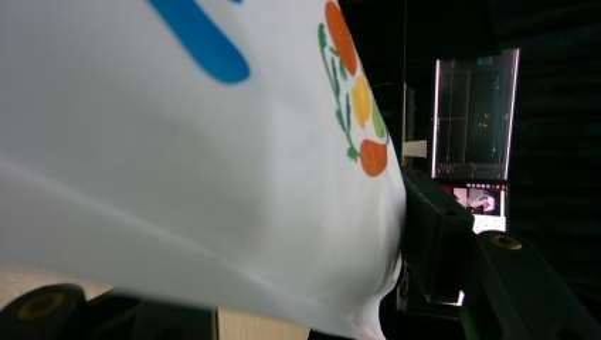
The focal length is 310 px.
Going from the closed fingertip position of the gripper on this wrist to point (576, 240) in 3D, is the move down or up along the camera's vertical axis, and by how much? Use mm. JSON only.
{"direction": "down", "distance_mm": 343}

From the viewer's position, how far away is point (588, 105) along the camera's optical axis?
4.434 feet

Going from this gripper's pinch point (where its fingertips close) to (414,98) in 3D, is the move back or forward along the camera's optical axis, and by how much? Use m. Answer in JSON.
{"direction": "forward", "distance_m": 1.379}

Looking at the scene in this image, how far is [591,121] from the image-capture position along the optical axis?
1361 millimetres

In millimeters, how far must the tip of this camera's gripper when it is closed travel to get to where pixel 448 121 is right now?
1515

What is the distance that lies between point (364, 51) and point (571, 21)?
0.887 meters

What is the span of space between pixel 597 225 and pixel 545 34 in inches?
36.76

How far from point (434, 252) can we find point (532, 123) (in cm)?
175.2

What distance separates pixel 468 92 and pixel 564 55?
435 millimetres

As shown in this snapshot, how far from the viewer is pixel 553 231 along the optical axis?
1551mm

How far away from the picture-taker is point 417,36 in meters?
1.339

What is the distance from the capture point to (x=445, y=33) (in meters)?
1.299

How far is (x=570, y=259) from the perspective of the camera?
5.103ft

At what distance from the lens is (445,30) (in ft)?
4.268

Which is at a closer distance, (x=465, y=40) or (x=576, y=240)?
(x=465, y=40)

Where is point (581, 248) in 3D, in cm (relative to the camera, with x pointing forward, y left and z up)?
(151.5, -139.4, -39.1)

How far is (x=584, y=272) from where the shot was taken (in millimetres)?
1541

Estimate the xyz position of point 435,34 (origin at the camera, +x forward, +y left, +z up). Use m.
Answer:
(1.314, -0.582, 0.579)

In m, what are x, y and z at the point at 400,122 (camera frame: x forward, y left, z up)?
(1.162, -0.379, 0.178)

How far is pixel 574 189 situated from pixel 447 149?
24.67 inches

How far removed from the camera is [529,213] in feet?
5.167

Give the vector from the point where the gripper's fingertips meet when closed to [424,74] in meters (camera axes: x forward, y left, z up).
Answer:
(1.313, -0.569, 0.450)

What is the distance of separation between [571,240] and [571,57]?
0.879 meters
